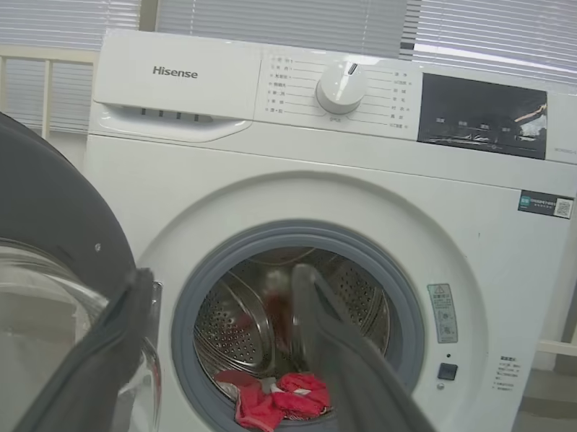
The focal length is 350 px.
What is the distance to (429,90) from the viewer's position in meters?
0.451

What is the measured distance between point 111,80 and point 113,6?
3.608ft

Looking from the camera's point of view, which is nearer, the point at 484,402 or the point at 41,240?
the point at 41,240

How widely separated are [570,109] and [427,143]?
7.05 inches

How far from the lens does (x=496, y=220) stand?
18.06 inches

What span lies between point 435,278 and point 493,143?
172 millimetres

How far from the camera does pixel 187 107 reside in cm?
41.1

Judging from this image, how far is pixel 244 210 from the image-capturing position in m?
0.445

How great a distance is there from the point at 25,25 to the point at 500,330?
1.654 meters

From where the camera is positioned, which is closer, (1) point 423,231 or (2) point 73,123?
(1) point 423,231

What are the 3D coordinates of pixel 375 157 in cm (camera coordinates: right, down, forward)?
(9.8, -6.7, 44.0)

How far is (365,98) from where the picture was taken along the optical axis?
0.440m

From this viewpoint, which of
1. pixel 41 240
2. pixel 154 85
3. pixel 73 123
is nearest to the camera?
pixel 41 240

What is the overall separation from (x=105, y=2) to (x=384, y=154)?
1.301 meters

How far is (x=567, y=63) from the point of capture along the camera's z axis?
143.4 cm

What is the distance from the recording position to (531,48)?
1417 millimetres

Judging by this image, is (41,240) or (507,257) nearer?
(41,240)

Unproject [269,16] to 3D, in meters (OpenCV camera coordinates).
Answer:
(-0.071, -0.722, 1.326)

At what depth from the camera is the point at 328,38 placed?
4.445 feet

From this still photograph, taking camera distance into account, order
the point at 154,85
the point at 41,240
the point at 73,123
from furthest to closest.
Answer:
the point at 73,123
the point at 154,85
the point at 41,240

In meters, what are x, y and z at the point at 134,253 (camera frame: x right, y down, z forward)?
(-0.191, 0.047, 0.414)

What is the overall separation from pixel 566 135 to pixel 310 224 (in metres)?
0.312

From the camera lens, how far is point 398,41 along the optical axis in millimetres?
1381
